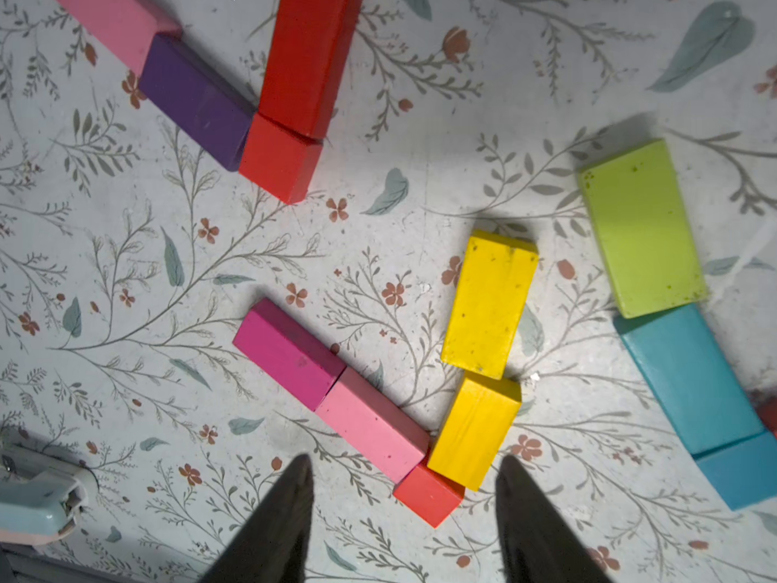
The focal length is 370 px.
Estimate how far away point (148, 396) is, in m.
0.262
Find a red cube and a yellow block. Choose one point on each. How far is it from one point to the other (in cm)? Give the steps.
Red cube: pixel (321, 0), depth: about 14.7 cm
Yellow block: pixel (485, 409), depth: about 17.9 cm
Gap across the image: about 17.9 cm
Depth gap = 17.9 - 14.7 = 3.2 cm
Total distance = sqrt(gap across the image^2 + depth gap^2) = sqrt(17.9^2 + 3.2^2) = 18.2 cm
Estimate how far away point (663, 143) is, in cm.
13.1
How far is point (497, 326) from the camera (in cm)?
16.5
